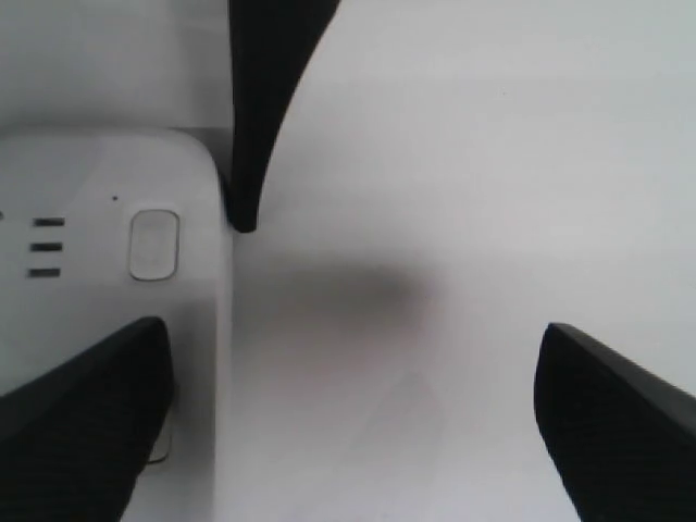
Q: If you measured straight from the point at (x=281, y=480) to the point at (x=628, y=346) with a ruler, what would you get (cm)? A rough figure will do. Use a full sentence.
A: Between the point at (x=281, y=480) and the point at (x=628, y=346), the distance is 11 centimetres.
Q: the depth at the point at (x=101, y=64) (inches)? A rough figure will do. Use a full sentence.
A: The camera sees the point at (x=101, y=64) at a depth of 6 inches.
